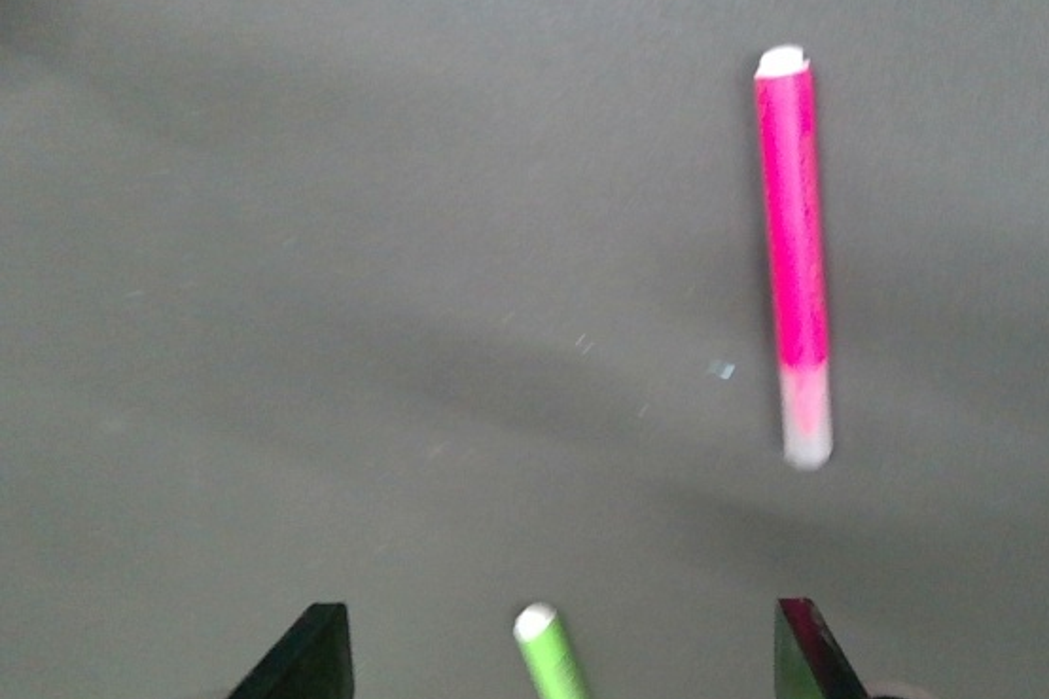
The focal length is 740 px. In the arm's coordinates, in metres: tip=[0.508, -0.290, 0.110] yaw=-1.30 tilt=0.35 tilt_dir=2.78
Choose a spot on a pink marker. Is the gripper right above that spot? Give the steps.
Pink marker: at (784, 78)
Spot straight below the gripper: (651, 422)
Gap right in the picture ~ 0.041 m
Gap up in the picture ~ 0.119 m
Picture right, in the arm's axes = (cos(yaw), sin(yaw)) = (cos(-1.30), sin(-1.30)) = (0.267, -0.964)
Picture up, in the arm's axes = (-sin(yaw), cos(yaw)) = (0.964, 0.267)
Move = gap right * picture right + gap up * picture up = 0.041 * (0.267, -0.964) + 0.119 * (0.964, 0.267) = (0.126, -0.008) m
New position = tip + move = (0.508, -0.290) + (0.126, -0.008) = (0.634, -0.298) m
Length of the move = sqrt(0.126**2 + (-0.008)**2) = 0.126 m
Lined up (within 0.02 m)? 0.126 >= 0.02, so no
